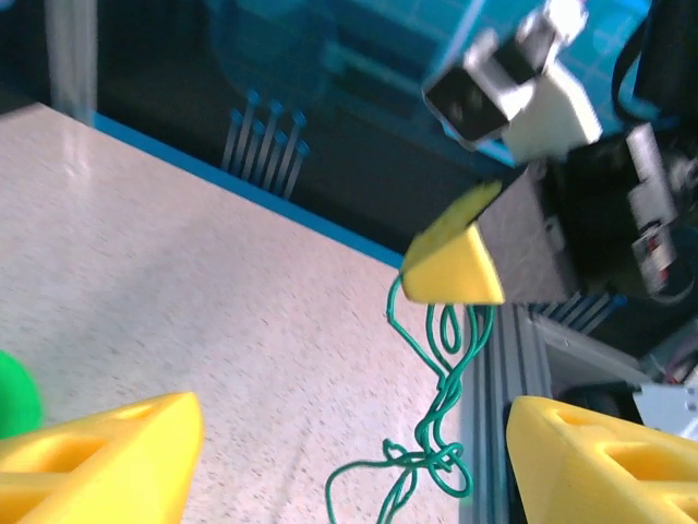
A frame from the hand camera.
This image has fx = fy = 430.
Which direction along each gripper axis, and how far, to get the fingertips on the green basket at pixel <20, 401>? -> left by 19.6 cm; down by 11.2 cm; forward by 11.1 cm
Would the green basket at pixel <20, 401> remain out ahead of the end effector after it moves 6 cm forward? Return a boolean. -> true
